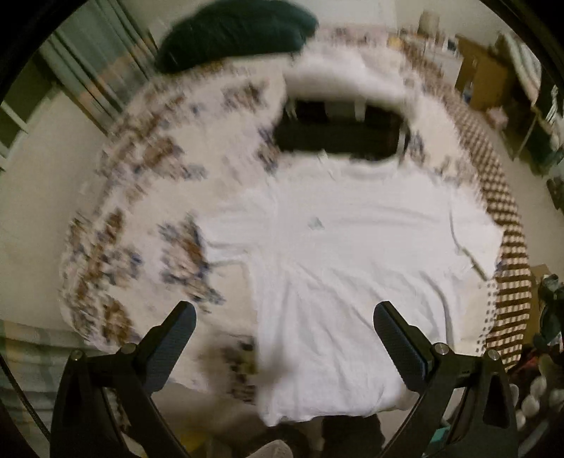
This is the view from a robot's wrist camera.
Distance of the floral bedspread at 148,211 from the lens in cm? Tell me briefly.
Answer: 59.2 cm, roughly.
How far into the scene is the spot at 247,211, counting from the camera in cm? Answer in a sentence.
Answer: I'd say 52.8 cm.
